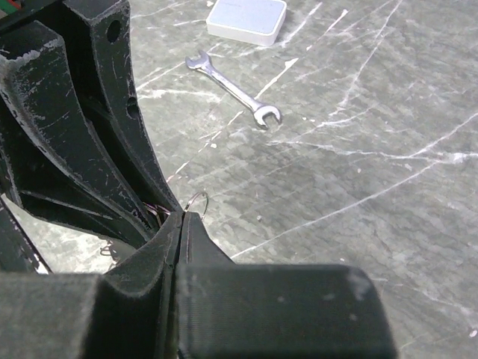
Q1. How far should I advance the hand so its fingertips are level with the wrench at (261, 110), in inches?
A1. 10.4 in ahead.

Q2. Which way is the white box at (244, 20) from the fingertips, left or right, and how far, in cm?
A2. About 7.1 cm right, I think.

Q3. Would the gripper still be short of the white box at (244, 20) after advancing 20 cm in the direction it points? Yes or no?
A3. Yes

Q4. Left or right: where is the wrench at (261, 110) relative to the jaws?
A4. I'm going with right.

